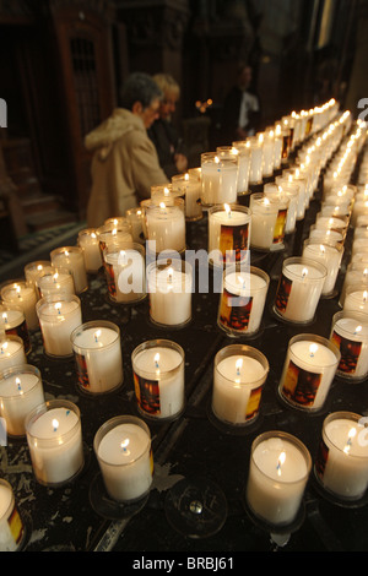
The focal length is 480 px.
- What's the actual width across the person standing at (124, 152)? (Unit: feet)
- 1.3 ft.
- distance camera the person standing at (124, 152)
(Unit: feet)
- 8.2 ft.
